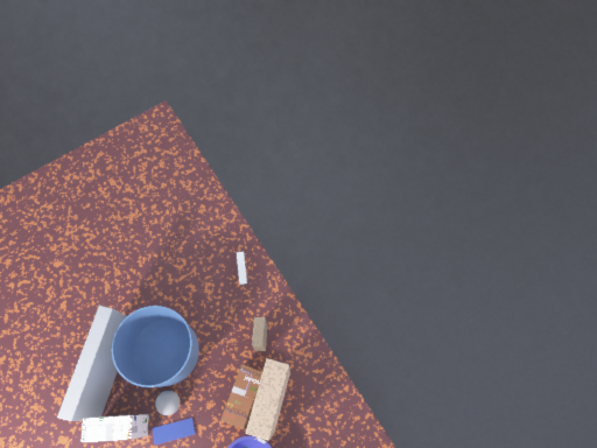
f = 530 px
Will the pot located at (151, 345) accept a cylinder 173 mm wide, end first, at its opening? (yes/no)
No
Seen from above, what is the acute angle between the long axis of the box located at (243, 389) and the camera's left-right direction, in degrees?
71
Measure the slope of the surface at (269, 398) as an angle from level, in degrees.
0
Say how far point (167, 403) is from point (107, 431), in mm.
102
